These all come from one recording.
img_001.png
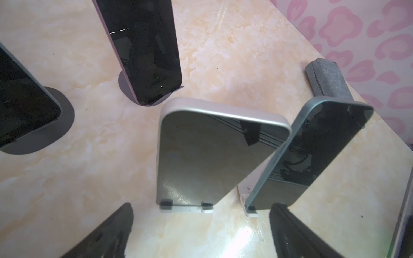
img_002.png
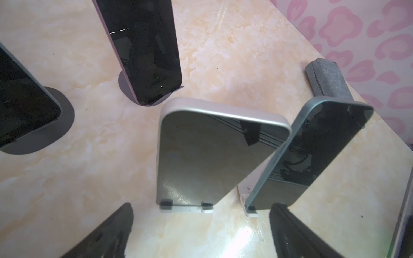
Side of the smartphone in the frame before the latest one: left.
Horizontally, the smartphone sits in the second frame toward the left.
